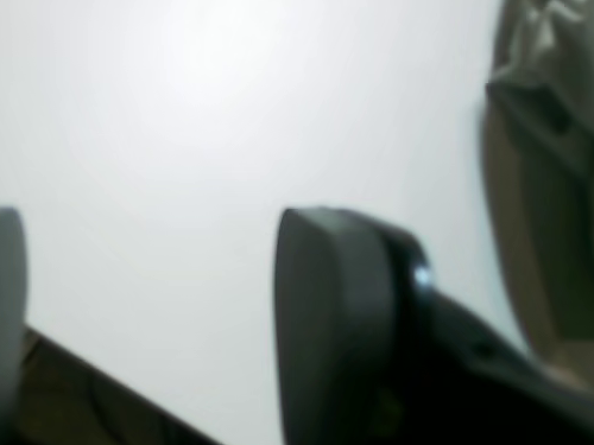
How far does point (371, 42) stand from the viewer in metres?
0.224

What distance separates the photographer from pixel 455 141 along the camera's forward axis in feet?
0.744

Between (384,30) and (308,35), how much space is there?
0.086ft

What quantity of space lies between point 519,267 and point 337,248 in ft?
0.496

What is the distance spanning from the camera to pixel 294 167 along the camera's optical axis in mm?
205

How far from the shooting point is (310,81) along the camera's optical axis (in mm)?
213

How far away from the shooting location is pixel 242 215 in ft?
0.640

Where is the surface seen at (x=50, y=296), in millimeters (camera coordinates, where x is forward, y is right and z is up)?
(169, -68, -20)

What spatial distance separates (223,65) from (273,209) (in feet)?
0.154

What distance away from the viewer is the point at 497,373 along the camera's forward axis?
7.6cm

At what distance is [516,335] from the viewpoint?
0.220 metres

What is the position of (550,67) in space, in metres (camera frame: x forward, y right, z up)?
(0.230, 0.077, 0.048)

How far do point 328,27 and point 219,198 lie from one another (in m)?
0.068

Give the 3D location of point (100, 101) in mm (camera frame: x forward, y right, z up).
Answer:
(187, -58, 36)

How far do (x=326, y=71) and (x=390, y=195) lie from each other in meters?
0.044

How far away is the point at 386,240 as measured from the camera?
0.091 metres

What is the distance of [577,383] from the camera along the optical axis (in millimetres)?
224

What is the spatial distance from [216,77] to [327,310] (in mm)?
130
